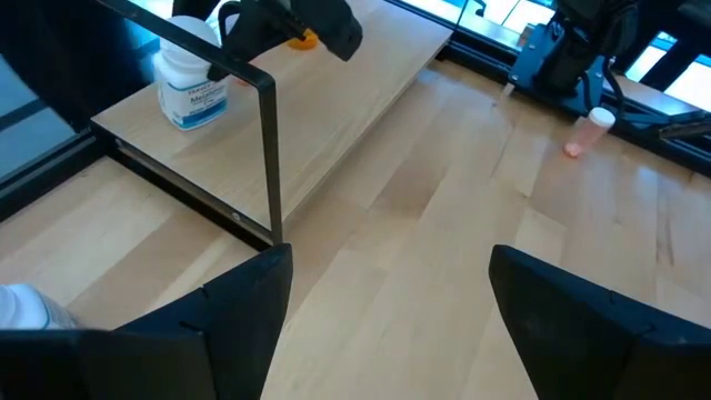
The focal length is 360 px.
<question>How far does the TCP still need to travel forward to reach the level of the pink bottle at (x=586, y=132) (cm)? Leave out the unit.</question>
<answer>33.6</answer>
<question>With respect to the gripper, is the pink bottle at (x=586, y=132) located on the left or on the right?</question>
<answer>right</answer>
